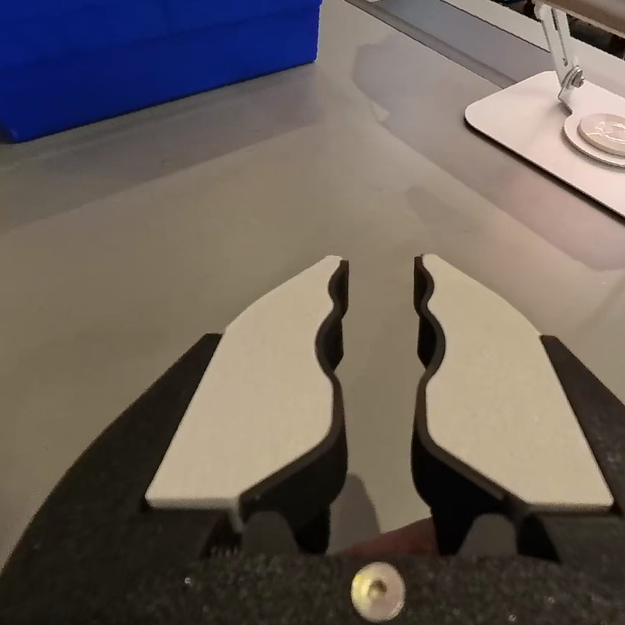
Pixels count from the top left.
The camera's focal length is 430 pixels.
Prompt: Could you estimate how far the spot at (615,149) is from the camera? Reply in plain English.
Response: The spot at (615,149) sits about 31.0 centimeters away.

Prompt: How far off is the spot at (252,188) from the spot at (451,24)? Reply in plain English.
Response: About 37.4 centimeters, straight-line.

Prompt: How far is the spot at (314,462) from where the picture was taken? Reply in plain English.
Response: The spot at (314,462) sits about 7.0 centimeters away.

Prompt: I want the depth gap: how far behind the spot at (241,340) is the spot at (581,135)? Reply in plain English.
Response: 23.3 centimeters farther.

